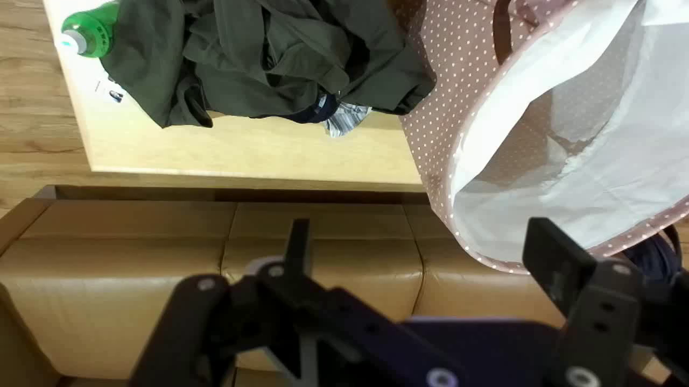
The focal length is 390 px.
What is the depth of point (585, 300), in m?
0.095
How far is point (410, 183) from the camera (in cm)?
97.0
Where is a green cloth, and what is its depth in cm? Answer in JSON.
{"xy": [245, 58], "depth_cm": 59.7}
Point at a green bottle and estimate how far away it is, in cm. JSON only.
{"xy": [87, 26], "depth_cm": 58.6}
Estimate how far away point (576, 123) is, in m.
0.661
